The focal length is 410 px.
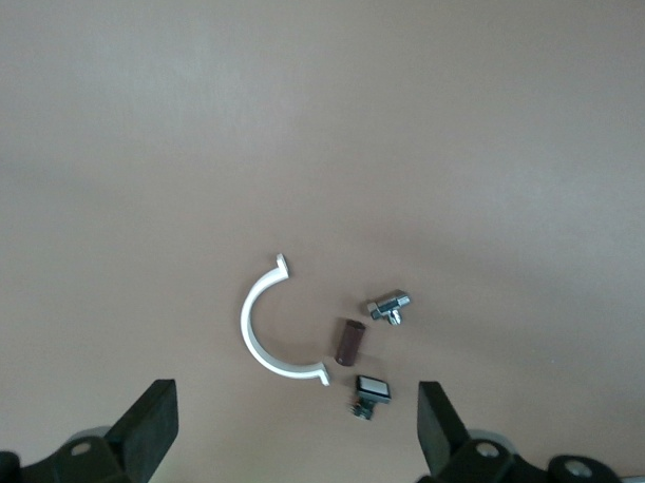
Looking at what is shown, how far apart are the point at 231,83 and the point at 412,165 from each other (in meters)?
0.258

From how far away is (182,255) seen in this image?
0.573 metres

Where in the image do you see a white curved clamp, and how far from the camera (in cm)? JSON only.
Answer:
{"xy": [255, 346], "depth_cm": 58.6}

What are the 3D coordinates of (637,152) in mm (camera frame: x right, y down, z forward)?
(423, -120, 546)

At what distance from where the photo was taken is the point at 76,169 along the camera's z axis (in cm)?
54.8

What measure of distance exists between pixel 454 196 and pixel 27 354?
66.3cm

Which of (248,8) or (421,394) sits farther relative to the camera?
(248,8)

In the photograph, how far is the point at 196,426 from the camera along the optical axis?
0.628 meters

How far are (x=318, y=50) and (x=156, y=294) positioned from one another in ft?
1.312

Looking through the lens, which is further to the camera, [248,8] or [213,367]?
[213,367]

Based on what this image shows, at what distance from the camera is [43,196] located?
0.555 metres

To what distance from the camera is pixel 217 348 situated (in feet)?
1.973

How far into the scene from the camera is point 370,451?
0.638 metres

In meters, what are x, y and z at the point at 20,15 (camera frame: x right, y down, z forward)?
(-0.373, -0.280, 0.510)

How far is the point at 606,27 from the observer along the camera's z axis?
20.30 inches

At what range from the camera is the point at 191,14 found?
0.510 metres

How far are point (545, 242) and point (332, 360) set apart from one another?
1.143 feet

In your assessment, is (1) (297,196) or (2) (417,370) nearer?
(1) (297,196)
